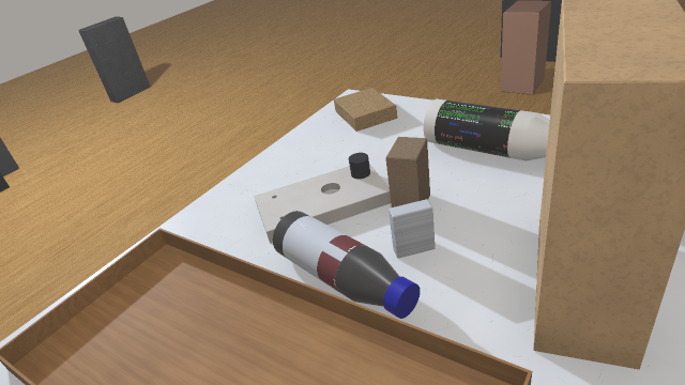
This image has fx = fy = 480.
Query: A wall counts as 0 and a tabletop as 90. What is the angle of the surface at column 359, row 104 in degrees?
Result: 90
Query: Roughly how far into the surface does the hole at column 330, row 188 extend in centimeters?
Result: 0.9
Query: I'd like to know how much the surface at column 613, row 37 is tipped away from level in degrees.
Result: 0
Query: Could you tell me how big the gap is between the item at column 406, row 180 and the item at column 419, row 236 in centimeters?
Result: 3.6
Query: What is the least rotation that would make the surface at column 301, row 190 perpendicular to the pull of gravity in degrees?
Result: 0
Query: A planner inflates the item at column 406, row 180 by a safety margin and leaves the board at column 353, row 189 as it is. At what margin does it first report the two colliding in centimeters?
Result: 0.5
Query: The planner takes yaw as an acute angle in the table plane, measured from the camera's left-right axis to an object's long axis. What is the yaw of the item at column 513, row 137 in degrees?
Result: 36
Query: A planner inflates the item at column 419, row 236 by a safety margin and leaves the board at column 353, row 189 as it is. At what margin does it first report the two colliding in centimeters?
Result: 7.0
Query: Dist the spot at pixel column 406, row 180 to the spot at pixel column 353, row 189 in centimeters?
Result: 7.4
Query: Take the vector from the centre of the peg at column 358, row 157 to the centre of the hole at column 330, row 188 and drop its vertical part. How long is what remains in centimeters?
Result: 4.1
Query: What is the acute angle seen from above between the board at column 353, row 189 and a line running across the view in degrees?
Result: 19
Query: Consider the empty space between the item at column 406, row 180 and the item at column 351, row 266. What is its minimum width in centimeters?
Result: 7.5
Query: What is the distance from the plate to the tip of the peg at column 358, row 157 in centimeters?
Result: 2.1
